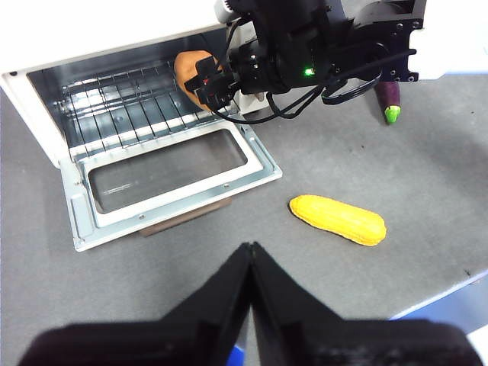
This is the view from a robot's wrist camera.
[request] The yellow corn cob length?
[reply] 135 millimetres, roughly.
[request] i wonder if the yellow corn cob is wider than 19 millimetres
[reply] Yes
